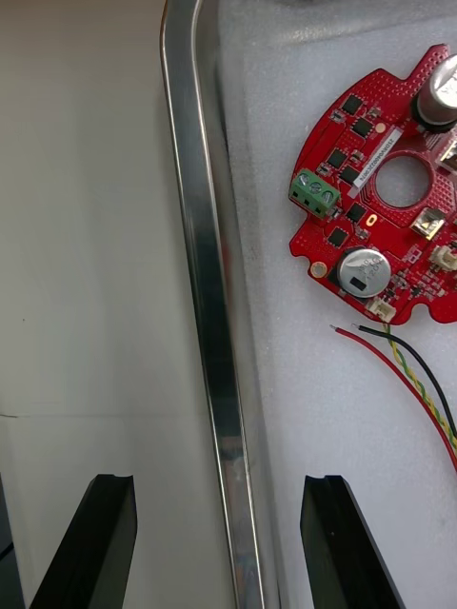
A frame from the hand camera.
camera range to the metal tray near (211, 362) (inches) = 5.0
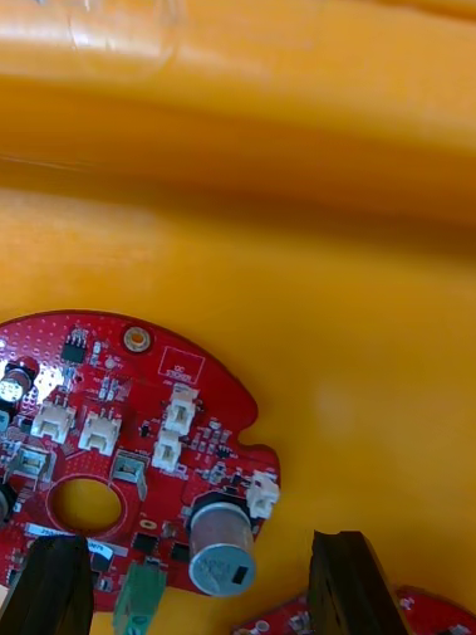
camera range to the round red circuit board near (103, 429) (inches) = 4.5
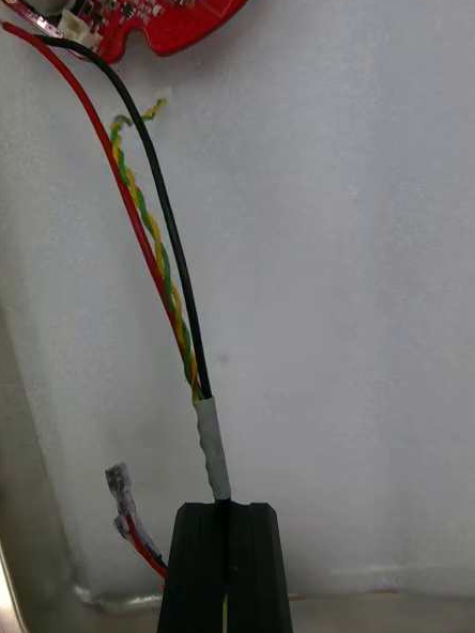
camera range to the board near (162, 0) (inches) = 4.3
